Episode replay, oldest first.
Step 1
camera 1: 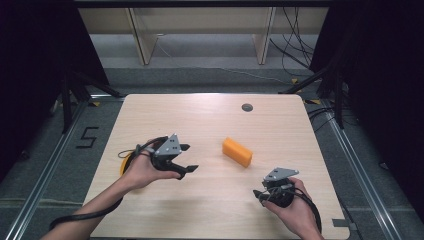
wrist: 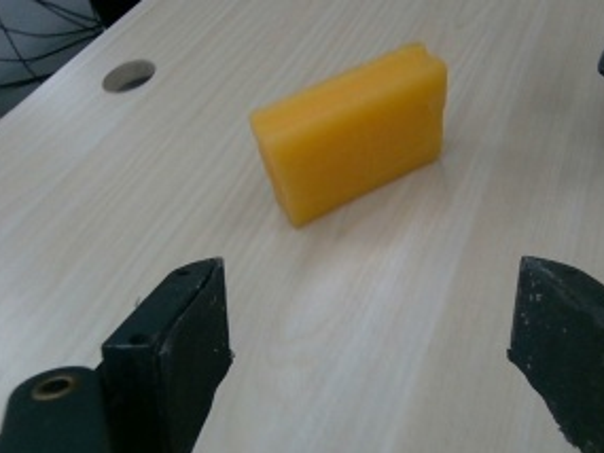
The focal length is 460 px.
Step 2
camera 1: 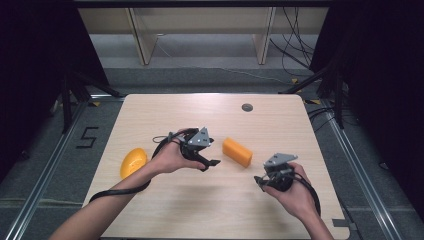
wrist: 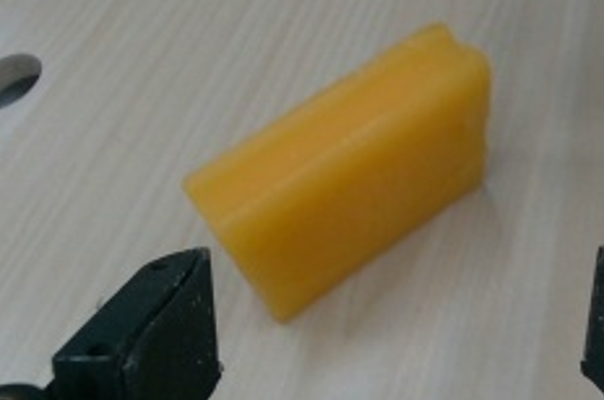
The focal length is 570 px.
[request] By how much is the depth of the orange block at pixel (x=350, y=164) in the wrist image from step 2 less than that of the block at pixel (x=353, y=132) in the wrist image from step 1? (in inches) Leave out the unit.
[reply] 2.4
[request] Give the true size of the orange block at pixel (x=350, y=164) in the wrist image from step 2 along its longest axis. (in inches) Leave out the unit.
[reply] 4.1
